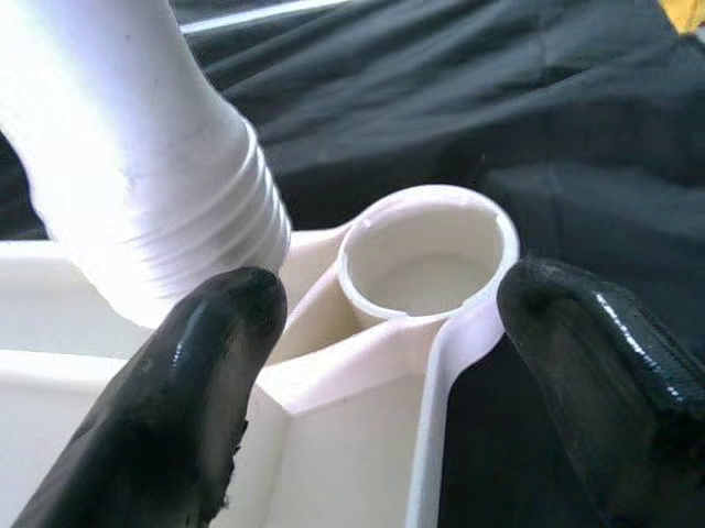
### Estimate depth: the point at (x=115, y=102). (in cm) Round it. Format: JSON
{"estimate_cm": 9}

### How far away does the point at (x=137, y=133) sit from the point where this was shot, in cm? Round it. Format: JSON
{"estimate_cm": 9}

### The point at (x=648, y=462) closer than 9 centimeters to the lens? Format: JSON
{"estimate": true}

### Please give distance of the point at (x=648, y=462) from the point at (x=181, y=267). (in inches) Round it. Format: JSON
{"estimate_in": 4}

